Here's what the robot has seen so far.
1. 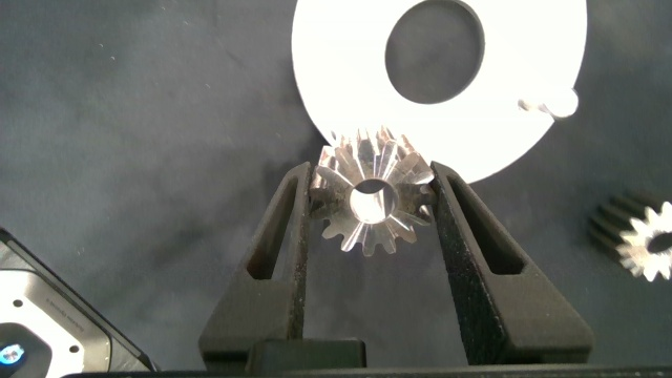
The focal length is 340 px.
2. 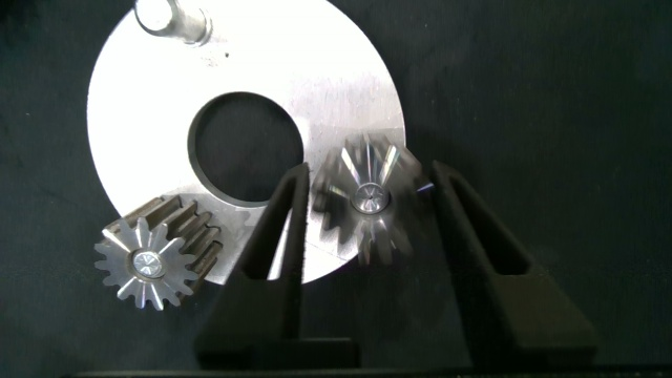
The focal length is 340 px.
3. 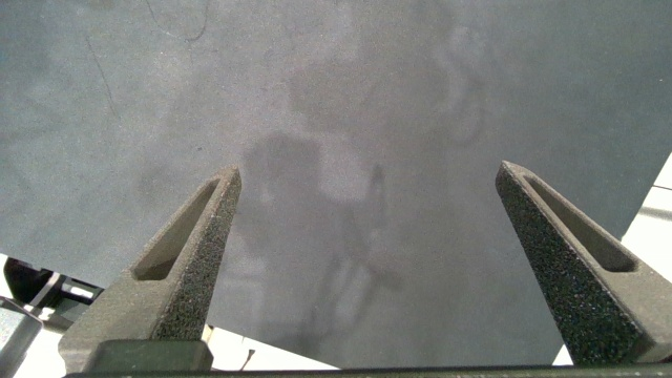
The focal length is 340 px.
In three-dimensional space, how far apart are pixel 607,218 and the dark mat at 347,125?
281 millimetres.
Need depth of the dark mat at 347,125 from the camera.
287 millimetres.
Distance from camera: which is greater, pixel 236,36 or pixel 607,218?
Pixel 607,218.
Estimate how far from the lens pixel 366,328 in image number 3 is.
321 millimetres.
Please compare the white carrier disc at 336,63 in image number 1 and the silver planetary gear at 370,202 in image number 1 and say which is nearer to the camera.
The silver planetary gear.
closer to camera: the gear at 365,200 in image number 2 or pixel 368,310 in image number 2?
The gear at 365,200 in image number 2.
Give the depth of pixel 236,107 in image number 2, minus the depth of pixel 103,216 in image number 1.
-65 millimetres.
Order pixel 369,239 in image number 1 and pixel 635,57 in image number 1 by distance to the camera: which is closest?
Pixel 369,239 in image number 1.
